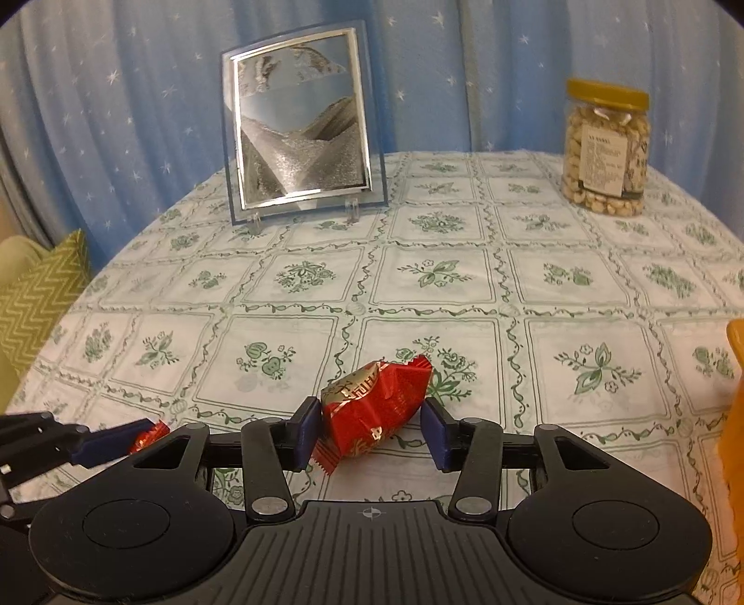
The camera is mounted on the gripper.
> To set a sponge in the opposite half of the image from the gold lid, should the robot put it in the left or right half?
left
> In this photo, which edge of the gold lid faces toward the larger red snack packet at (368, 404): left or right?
left
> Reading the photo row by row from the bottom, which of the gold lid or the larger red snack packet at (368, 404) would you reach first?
the larger red snack packet
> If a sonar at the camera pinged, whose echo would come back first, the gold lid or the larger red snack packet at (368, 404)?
the larger red snack packet
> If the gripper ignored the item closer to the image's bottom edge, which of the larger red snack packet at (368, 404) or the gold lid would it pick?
the gold lid
